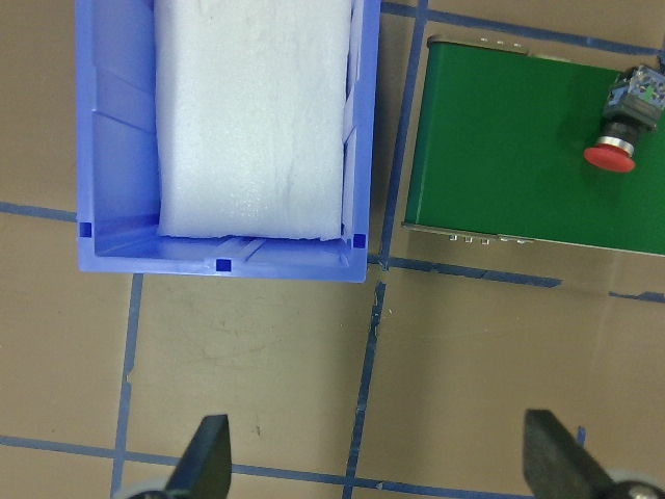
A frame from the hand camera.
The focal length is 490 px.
> depth from camera for the spot at 19,208
45.7 centimeters
> What is the depth value of the spot at 621,17?
46.0 centimeters
> Which object, the spot at 214,366 or the spot at 640,210, has more distance to the camera?
The spot at 214,366
